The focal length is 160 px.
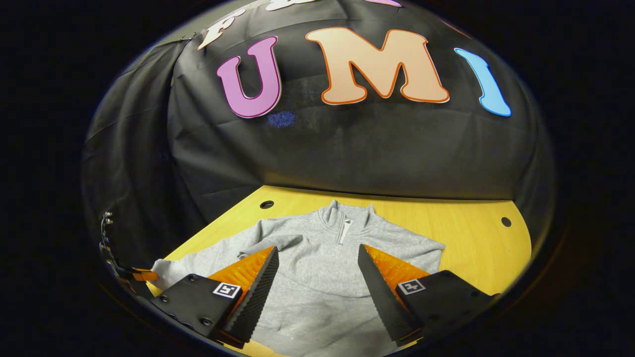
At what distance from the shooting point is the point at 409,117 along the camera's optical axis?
0.342 m

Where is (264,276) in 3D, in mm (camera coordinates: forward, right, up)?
(93, -40, -78)

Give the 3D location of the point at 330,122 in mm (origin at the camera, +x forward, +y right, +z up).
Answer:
(428, 35, 195)

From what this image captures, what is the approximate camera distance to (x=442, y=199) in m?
0.404

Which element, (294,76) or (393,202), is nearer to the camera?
(294,76)

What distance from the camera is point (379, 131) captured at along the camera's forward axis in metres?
0.394

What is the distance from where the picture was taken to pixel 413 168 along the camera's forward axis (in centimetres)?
40.4

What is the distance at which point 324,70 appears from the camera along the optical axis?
338mm

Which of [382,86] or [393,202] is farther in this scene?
[393,202]

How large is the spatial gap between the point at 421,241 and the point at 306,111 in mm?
489

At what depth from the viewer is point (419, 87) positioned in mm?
283

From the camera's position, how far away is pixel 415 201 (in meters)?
0.432

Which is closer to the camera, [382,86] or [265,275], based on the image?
[265,275]

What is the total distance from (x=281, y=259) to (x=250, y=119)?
0.500 m

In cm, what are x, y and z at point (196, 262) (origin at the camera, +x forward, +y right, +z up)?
(28.1, -33.0, -24.5)

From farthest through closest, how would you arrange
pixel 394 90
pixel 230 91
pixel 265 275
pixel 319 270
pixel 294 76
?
pixel 230 91 → pixel 294 76 → pixel 394 90 → pixel 319 270 → pixel 265 275

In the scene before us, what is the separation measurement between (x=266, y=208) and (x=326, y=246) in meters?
0.298

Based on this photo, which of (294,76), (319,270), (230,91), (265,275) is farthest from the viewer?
(230,91)

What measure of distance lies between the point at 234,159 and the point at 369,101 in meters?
0.554

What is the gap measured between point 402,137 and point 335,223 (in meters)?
0.328

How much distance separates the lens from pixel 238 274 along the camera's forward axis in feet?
0.281

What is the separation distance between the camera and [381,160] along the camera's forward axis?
0.435 m

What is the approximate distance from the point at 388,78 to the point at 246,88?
43.6 cm
